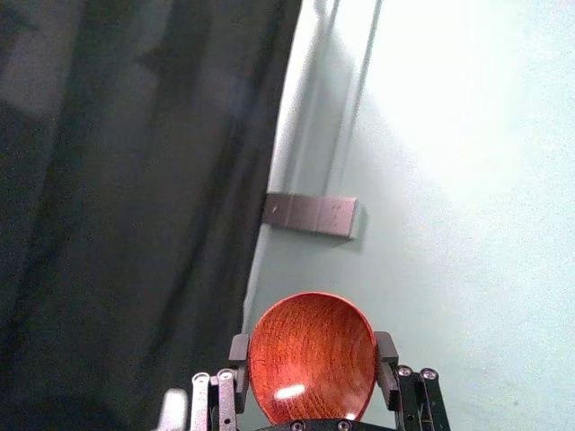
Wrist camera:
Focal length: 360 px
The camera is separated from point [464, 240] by 0.675 meters.
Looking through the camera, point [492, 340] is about 0.616 meters away.
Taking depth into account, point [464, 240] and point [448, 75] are 0.360 meters apart.
